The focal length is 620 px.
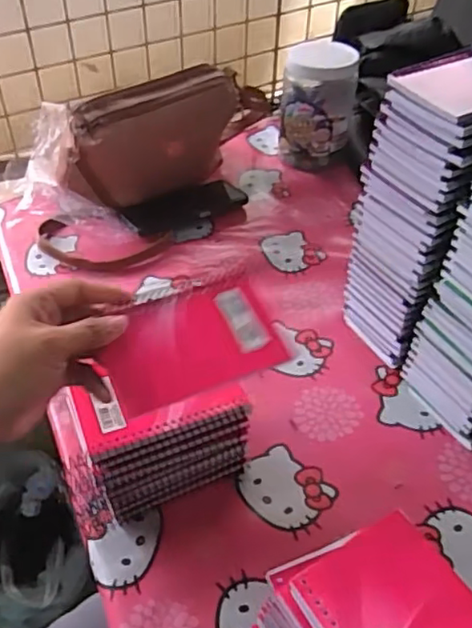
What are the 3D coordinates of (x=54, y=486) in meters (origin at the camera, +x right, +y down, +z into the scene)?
(-0.349, 0.332, 1.179)

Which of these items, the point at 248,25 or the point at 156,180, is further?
the point at 248,25

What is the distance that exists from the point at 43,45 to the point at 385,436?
2.158 ft

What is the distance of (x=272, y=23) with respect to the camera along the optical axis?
962 millimetres

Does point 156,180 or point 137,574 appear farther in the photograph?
point 156,180

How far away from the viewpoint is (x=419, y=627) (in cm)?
34.2

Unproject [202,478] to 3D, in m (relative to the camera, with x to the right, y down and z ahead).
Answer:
(-0.031, 0.145, 0.551)

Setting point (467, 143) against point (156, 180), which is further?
point (156, 180)

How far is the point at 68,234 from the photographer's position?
820mm

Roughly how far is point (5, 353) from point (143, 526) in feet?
0.767

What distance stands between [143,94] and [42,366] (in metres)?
0.508

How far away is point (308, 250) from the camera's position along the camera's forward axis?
79.0cm

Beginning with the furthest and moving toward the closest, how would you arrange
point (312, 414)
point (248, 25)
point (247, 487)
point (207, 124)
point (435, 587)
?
point (248, 25) > point (207, 124) > point (312, 414) > point (247, 487) > point (435, 587)

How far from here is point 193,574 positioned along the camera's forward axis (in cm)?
51.3

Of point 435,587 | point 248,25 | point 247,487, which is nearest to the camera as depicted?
point 435,587

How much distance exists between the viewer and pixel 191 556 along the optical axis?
0.524 metres

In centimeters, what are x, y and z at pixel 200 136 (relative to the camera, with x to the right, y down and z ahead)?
(-4.7, -23.1, 80.3)

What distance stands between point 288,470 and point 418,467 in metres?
0.117

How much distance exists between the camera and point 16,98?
2.755 ft

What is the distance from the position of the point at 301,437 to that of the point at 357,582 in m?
0.257

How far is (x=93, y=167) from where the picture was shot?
0.790m

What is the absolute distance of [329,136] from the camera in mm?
899

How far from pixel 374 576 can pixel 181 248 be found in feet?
1.715
